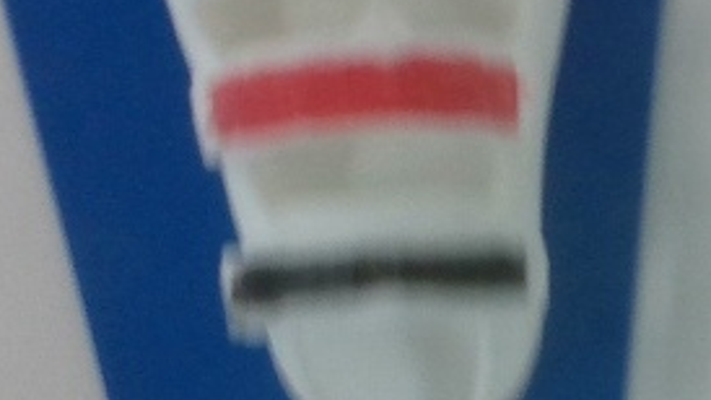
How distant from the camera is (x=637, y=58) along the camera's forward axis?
0.604 feet

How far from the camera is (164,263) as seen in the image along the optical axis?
210mm

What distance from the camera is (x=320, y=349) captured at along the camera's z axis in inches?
7.29

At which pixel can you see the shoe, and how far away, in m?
(367, 157), 0.168 m

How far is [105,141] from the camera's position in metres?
0.198

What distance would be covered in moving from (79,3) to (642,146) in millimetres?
90

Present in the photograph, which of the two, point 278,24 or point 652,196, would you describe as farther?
point 652,196

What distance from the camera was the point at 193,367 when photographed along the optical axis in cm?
22.3

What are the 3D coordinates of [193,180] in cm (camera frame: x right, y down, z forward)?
(-2.6, -0.3, 20.1)

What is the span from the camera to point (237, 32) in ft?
0.546

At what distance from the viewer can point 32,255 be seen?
21.1 centimetres

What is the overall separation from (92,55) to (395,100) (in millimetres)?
52

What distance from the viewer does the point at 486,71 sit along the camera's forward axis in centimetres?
16.5

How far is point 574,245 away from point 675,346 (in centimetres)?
3.3

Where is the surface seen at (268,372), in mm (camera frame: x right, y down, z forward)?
(-16, 32, 222)

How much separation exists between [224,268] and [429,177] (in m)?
0.054

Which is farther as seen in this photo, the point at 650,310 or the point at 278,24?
the point at 650,310

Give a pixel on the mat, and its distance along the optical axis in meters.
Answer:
(169, 351), 0.222 meters
